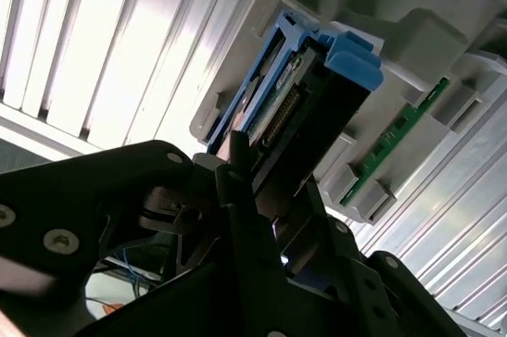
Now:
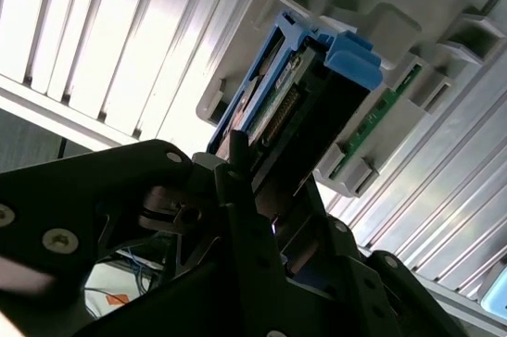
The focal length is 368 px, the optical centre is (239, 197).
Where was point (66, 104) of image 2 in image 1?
[43, 120]
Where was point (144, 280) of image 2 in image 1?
[141, 289]
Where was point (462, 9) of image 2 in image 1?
[496, 14]
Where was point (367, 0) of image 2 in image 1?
[386, 3]
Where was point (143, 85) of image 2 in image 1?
[129, 99]
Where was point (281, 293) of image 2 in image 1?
on the gripper
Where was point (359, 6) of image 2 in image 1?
[376, 11]
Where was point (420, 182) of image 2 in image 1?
[440, 206]
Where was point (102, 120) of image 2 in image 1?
[84, 138]
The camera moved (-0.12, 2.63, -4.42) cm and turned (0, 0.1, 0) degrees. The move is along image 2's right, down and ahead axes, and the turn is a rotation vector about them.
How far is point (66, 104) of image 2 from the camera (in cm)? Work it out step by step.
In image 1: (43, 120)
Lens distortion: small
Without the rotation = (43, 120) rotated by (0, -0.1, 0) degrees = (42, 120)
Disparity in x = 42 - 66 = -24 px
Pixels from centre = 42 - 239 = -197 px
Depth = (focal length * move right - pixels from centre * move ahead) / disparity = (368 * (-0.12) - (-197) * (-4.42)) / (-24) = (-44.16 - 870.74) / (-24) = -914.9 / (-24) = 38.1 cm
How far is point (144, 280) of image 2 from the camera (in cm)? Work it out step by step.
In image 1: (141, 289)
Lens distortion: small
Without the rotation = (141, 289) rotated by (0, -0.1, 0) degrees = (140, 289)
Disparity in y = 289 - 280 = 9 px, too small to triangulate
Depth ≈ 142.8 cm
